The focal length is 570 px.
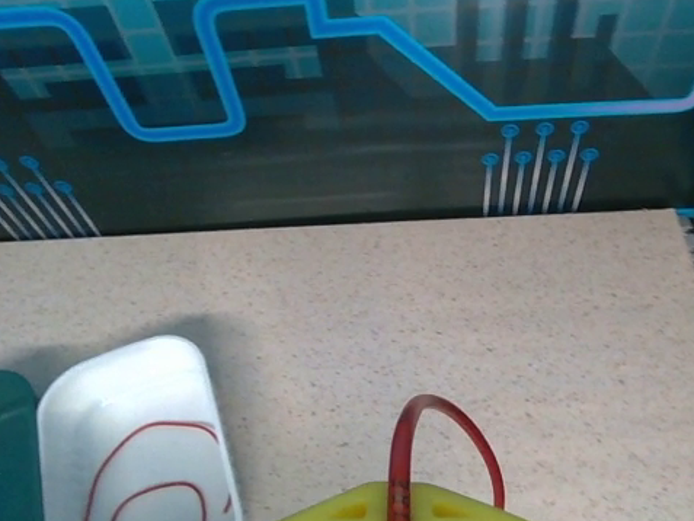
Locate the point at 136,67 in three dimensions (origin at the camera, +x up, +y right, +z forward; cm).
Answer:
(18.3, -20.0, 57.3)

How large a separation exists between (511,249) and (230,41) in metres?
0.374

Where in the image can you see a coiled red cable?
(146,492)

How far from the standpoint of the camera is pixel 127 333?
66.9 cm

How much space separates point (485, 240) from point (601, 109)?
7.56 inches

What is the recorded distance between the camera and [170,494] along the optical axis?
546 mm

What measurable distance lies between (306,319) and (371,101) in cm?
24.5

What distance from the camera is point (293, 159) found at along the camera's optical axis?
2.142 ft

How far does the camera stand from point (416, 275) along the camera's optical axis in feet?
2.172

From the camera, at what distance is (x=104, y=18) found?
21.07 inches

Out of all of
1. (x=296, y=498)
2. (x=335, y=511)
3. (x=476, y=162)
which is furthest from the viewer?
(x=476, y=162)

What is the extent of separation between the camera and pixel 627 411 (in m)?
0.530

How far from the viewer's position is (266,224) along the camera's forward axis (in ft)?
2.428

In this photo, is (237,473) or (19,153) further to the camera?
(19,153)

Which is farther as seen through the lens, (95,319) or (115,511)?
(95,319)

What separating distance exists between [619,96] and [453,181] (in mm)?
196

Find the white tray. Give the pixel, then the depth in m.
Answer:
(85, 411), 0.593 m

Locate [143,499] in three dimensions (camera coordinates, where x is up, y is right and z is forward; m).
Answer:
(-0.230, -0.195, 0.546)

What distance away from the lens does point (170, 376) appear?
0.611 m
